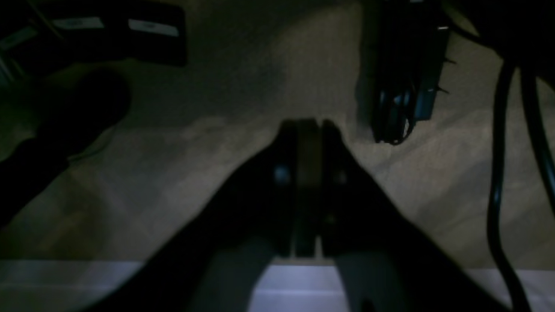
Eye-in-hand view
What distance is the spot at pixel (25, 104) from the camera at? Roughly is fine. Answer: 822 millimeters
Give me the depth of the spot at pixel (167, 196). Roughly is fine. Answer: 978 millimeters
Please identify which of the spot at pixel (142, 166) and the spot at pixel (199, 104) is nearest the camera. Answer: The spot at pixel (199, 104)
